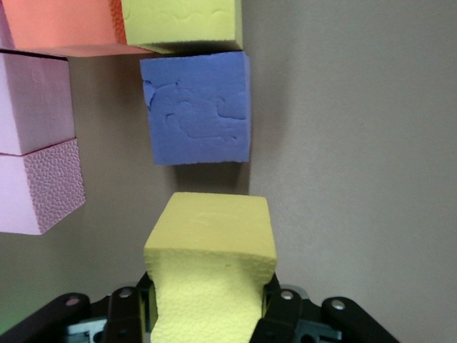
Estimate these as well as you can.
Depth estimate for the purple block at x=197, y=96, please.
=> 0.155 m
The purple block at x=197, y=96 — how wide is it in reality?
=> 0.059 m
